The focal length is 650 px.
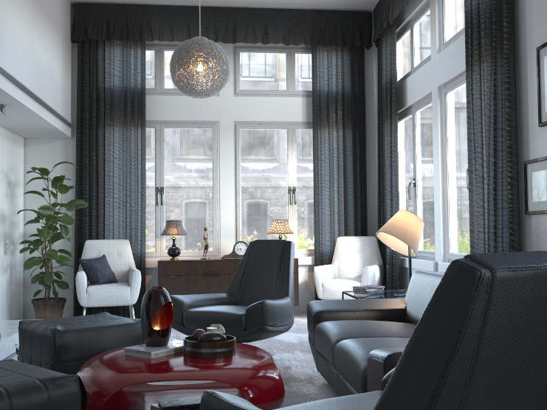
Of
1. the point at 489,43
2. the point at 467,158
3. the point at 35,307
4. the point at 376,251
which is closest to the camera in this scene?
the point at 489,43

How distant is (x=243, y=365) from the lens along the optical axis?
287cm

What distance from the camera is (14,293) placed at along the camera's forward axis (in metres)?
6.51

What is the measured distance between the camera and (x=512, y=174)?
3991 mm

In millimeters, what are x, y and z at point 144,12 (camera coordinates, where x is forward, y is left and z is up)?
(6888, 1353, 2023)

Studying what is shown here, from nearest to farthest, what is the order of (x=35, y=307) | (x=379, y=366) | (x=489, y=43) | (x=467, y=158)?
(x=379, y=366) → (x=489, y=43) → (x=467, y=158) → (x=35, y=307)

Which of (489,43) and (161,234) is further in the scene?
(161,234)

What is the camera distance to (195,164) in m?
7.06

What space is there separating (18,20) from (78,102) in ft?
6.14

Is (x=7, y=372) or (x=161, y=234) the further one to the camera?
(x=161, y=234)

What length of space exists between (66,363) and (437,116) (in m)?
3.55

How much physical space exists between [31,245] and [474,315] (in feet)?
18.6

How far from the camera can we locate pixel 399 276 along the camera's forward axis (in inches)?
248

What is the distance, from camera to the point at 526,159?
12.9 feet

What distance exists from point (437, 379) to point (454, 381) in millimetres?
34

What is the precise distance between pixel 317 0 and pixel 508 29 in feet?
10.4

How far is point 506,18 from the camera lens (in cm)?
405

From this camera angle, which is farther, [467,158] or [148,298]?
[467,158]

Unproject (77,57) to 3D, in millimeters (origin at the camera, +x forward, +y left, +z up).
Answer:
(6854, 2034, 1533)

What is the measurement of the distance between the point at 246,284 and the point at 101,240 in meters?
2.38

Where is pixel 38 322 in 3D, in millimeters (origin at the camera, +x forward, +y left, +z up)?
(3784, 1350, -675)

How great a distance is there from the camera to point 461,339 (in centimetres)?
128

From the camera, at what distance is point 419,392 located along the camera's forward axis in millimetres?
1314
